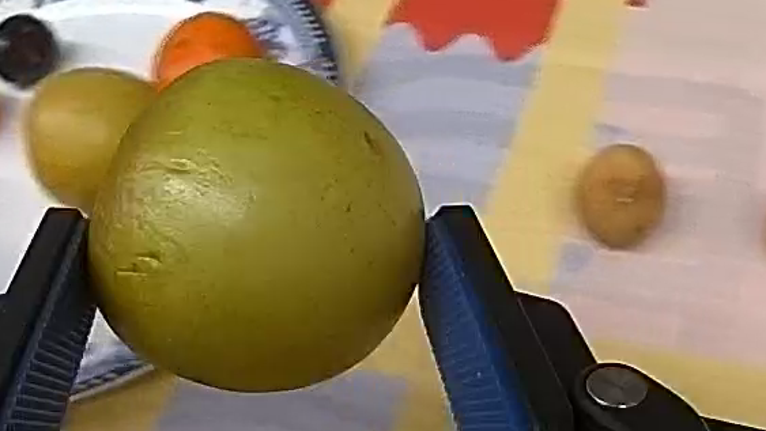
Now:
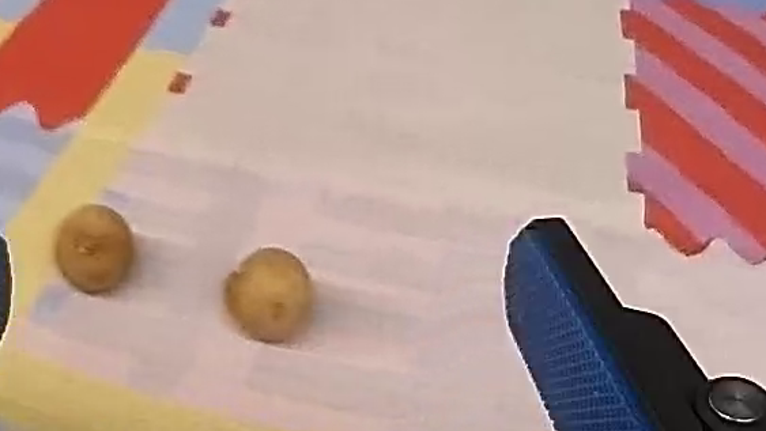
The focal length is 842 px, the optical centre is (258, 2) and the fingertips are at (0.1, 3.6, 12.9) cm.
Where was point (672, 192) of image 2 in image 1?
out of view
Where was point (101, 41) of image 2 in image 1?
out of view
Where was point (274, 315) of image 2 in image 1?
out of view
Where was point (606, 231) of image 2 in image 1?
out of view
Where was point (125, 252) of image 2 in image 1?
[659, 194]
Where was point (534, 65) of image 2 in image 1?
out of view
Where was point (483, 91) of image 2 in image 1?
out of view
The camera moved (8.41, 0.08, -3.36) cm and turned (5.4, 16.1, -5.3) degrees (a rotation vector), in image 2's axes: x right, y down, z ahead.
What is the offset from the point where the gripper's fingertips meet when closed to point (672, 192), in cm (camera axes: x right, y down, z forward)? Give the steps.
Same point in image 1: out of view, so can't triangulate
Estimated depth ≈ 28.7 cm
Right of the camera ≈ 15.8 cm
Down from the camera ≈ 7.2 cm
From the fingertips = (right, down, depth) − fingertips = (15.8, 7.2, 28.7) − (0.1, 3.6, 12.9) = (15.7, 3.6, 15.8) cm
Between the fingers? no
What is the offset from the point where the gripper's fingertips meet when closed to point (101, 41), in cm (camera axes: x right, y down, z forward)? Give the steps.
Same point in image 1: out of view, so can't triangulate
Estimated depth ≈ 36.9 cm
Right of the camera = (x − centre x) × depth ÷ focal length = (101 − 258) × 36.9 ÷ 842 = -6.9 cm
Down from the camera = (y − centre y) × depth ÷ focal length = (41 − 2) × 36.9 ÷ 842 = 1.7 cm
From the fingertips = (right, down, depth) − fingertips = (-6.9, 1.7, 36.9) − (0.1, 3.6, 12.9) = (-7.0, -1.9, 24.0) cm
Between the fingers? no
